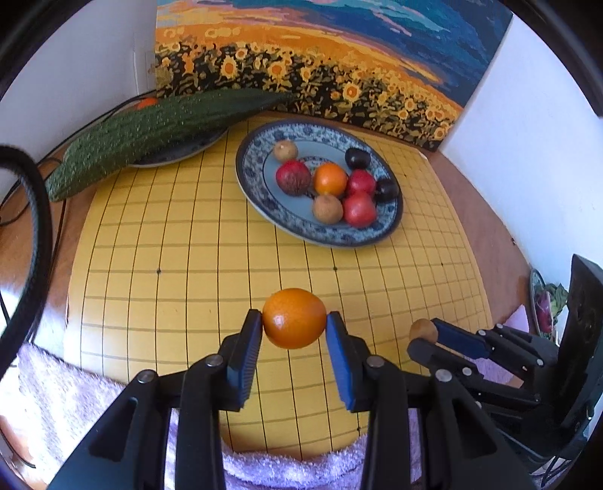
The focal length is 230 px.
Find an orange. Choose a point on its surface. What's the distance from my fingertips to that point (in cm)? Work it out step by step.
Where the fingertips would meet: at (291, 317), depth ~ 13.1 cm
Orange: at (294, 319), depth ~ 10.9 cm
Forward = object depth - fingertip depth = 10.9 - 13.1 = -2.2 cm
Right of the fingertips ~ 0.1 cm
Down from the fingertips ~ -0.5 cm
Distance = sqrt(forward**2 + right**2 + down**2) = sqrt((-2.2)**2 + 0.1**2 + (-0.5)**2) = 2.3 cm
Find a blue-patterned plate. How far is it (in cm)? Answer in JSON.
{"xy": [260, 205], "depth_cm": 17.9}
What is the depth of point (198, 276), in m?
0.16
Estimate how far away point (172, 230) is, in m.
0.17
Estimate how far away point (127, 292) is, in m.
0.14
